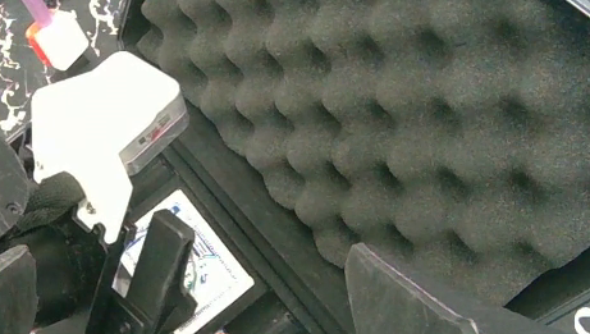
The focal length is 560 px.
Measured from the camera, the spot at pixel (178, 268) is 25 centimeters away.
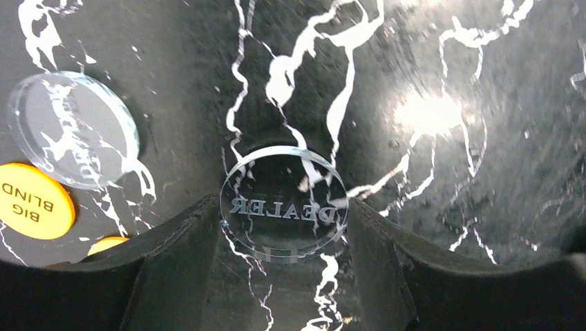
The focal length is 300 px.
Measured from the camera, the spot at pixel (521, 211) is 14 centimeters away.
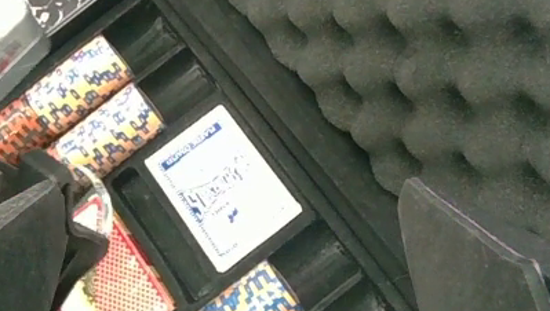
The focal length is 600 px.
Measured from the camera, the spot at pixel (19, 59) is 21 centimeters away.
